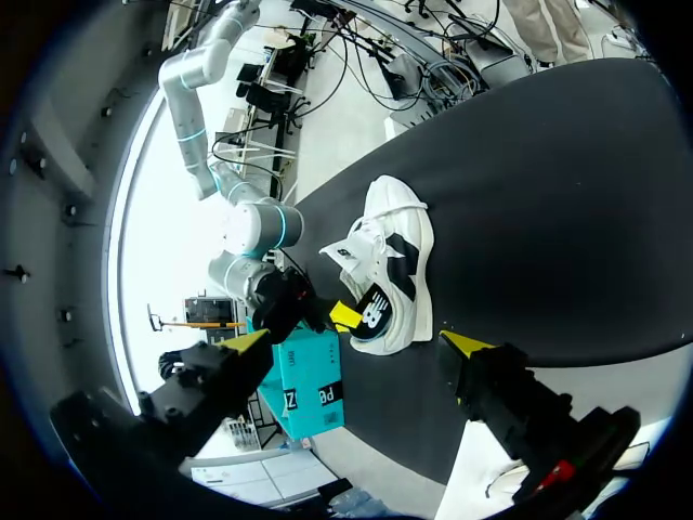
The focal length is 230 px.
What's the range from the camera to the large letter logo at (376, 308), in cm?
31

What's the range from the camera to the surface at (526, 242), in cm?
22

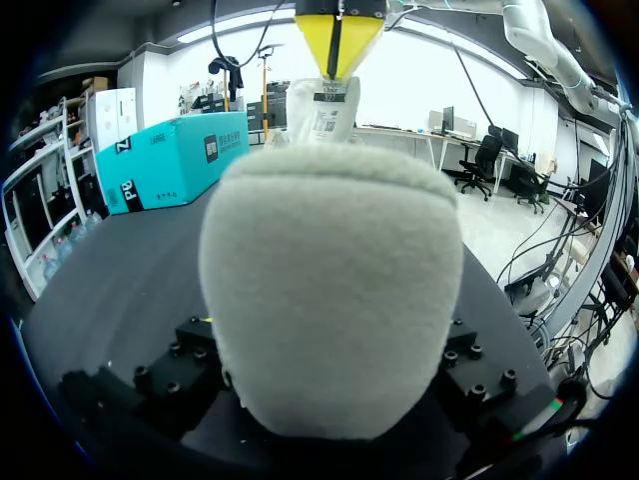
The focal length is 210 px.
What's the range from the camera to the surface at (392, 88), in cm?
241

What's the range from the camera to the surface at (170, 333), in cm?
12

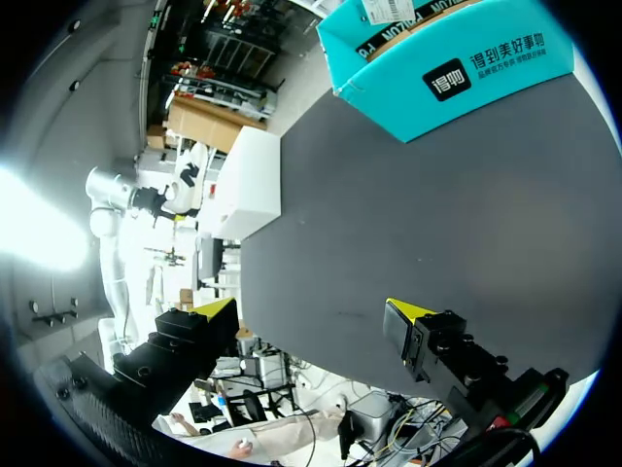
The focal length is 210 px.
What's the range from the camera to the surface at (481, 186), in cm?
19

What's the range from the camera to the surface at (234, 178), in cm?
70

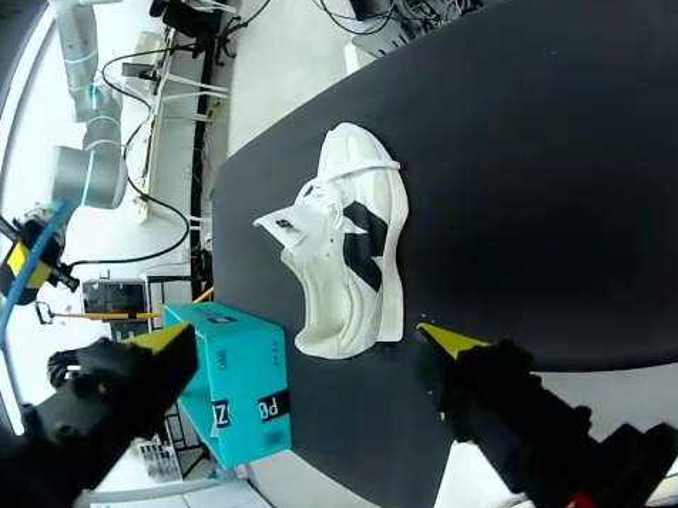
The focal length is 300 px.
What's the range from the camera to the surface at (235, 37), in cm?
260

What's the range from the camera to the shoe at (349, 244), in cm?
32

